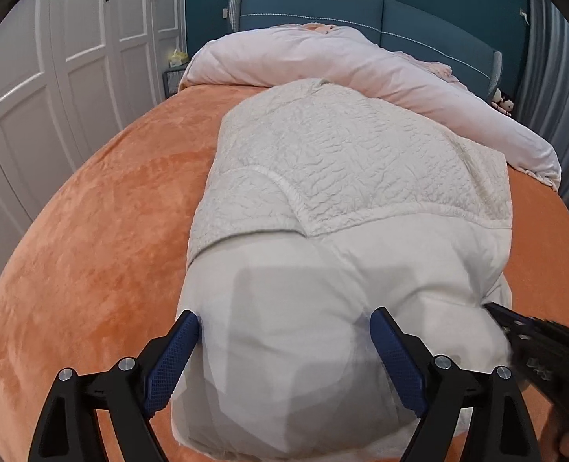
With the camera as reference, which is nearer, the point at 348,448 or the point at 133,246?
the point at 348,448

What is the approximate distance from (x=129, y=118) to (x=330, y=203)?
5.009 feet

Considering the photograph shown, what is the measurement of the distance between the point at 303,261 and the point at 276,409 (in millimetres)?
70

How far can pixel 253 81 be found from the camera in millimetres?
707

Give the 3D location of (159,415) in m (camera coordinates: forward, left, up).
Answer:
(0.134, 0.100, -0.144)

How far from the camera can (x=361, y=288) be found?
11.6cm

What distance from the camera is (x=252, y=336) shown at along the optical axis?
0.098 metres

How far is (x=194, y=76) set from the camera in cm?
70.9

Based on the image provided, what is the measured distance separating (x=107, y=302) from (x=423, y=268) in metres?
0.274

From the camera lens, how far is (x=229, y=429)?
0.275 feet

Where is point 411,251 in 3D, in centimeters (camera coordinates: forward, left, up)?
(12.5, -7.2, -1.0)

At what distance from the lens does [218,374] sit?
0.094 metres

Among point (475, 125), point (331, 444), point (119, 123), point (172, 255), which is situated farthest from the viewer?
point (119, 123)

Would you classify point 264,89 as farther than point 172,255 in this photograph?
Yes

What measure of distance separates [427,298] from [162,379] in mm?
137

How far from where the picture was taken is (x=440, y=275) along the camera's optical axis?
0.394ft

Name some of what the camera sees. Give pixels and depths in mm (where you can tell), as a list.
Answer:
- rolled duvet (361, 67): 599 mm
- bed (85, 229): 253 mm
- white garment (342, 204): 136 mm
- wardrobe doors (66, 64)

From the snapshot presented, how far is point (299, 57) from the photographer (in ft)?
2.057
